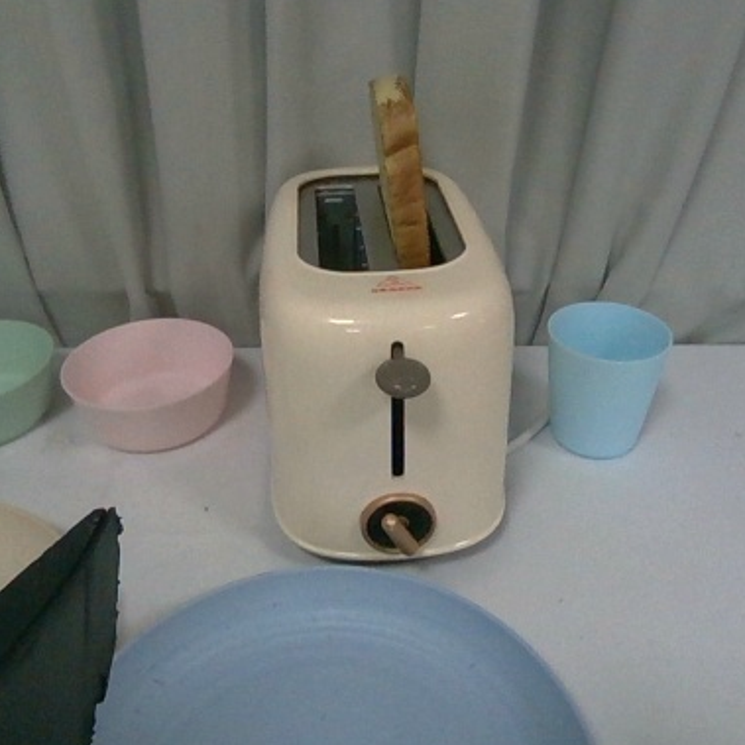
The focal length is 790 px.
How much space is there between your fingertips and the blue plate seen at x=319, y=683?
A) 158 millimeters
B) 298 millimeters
B)
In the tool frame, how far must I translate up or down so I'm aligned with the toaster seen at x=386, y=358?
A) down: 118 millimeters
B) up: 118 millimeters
A)
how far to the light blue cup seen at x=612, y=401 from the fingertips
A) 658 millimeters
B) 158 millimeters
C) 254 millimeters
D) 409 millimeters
D)
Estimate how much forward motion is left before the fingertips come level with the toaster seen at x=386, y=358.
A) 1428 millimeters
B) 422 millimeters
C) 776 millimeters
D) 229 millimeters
D)
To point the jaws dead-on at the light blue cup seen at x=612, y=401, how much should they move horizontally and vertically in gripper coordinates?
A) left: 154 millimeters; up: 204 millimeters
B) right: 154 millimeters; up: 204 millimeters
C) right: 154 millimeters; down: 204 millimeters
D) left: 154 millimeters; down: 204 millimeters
C)
